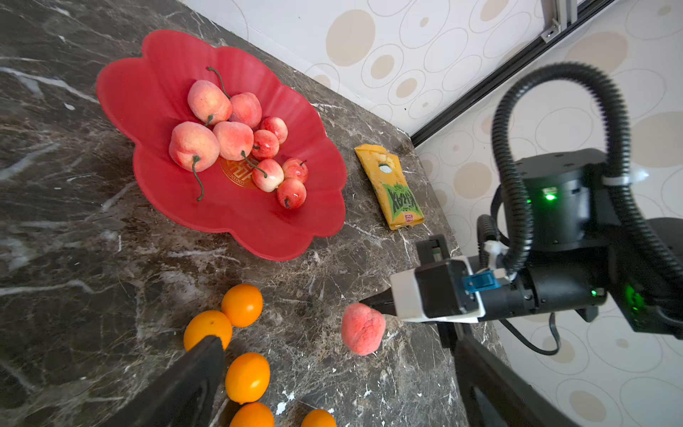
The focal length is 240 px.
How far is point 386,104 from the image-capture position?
673 mm

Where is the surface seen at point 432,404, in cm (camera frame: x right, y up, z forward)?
(13.6, -25.7, 34.4)

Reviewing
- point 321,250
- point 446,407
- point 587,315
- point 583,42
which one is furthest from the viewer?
point 583,42

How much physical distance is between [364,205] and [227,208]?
249 millimetres

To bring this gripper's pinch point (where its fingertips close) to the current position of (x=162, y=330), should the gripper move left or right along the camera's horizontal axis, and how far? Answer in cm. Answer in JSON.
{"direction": "left", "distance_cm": 13.3}

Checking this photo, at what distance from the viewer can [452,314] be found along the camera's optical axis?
0.15 metres

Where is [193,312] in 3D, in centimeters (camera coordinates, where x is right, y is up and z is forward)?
(-12.0, -7.7, 19.8)

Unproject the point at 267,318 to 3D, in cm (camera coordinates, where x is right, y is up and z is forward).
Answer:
(-7.0, -9.8, 23.7)

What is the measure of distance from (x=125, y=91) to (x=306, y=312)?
250 millimetres

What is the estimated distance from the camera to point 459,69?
0.63 metres

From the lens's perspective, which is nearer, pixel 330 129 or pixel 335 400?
pixel 335 400

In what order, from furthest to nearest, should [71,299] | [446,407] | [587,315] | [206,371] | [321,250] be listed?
[446,407] > [321,250] > [587,315] > [71,299] > [206,371]

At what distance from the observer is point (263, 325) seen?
23.2 cm

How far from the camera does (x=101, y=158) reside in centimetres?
20.0

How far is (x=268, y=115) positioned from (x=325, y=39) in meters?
0.24

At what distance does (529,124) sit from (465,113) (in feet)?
0.58

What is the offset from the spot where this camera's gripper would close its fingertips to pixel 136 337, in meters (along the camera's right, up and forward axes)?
(-0.143, -0.032, 0.074)

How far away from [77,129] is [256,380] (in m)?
0.24

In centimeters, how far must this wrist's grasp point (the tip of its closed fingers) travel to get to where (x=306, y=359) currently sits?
18.0

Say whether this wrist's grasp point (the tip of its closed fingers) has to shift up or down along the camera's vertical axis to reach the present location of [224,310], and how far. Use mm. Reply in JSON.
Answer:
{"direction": "down", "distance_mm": 25}

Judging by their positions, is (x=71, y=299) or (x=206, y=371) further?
(x=71, y=299)

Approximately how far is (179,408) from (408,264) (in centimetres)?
42.7

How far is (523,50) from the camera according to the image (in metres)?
0.63

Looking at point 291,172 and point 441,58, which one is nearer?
point 291,172

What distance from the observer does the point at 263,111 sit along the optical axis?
13.10 inches

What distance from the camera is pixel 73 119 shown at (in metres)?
0.20

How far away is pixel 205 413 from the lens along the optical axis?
83 millimetres
